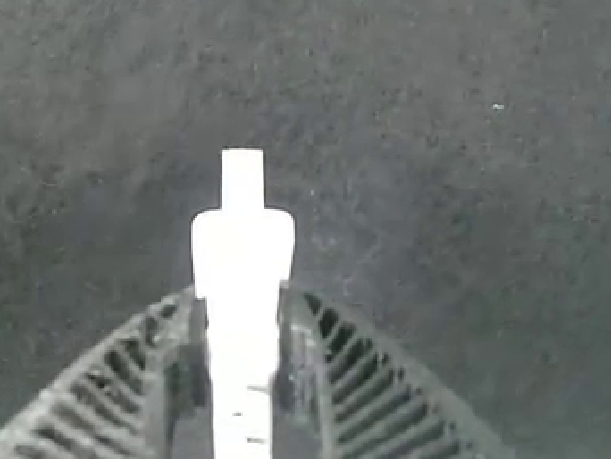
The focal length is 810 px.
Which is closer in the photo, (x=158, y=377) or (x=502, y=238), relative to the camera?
(x=158, y=377)

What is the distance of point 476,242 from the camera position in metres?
0.20

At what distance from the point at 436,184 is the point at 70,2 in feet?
0.33

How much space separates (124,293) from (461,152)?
0.09 meters

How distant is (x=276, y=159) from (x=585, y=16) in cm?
8.6

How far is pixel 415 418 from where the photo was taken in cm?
10.0

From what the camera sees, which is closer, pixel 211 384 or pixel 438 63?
pixel 211 384

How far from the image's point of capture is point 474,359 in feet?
0.64

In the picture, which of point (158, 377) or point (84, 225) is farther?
point (84, 225)

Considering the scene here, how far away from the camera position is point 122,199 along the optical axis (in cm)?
19.5

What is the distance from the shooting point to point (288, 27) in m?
0.20

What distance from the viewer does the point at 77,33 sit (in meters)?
0.20

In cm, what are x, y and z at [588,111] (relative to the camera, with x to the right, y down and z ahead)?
(7.0, -2.9, 20.2)

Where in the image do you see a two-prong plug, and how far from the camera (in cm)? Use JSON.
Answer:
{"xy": [238, 256], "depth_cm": 12.9}

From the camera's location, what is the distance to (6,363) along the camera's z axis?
0.19m

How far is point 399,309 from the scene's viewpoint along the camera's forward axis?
0.640ft

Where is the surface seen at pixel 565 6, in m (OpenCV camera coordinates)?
(0.065, -0.056, 0.204)

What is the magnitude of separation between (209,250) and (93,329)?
7.5cm
